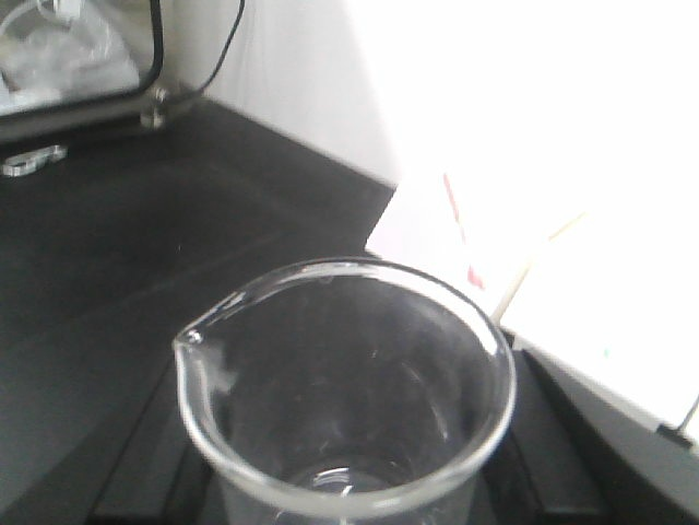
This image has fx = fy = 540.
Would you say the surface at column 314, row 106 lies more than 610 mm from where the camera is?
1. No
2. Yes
2
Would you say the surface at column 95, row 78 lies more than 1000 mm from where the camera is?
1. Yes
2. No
2
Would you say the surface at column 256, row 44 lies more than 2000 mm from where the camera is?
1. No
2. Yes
1
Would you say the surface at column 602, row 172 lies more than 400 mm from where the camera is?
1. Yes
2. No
1
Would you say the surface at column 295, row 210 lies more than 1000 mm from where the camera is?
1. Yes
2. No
2
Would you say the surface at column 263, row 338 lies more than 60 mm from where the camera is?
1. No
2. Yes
2
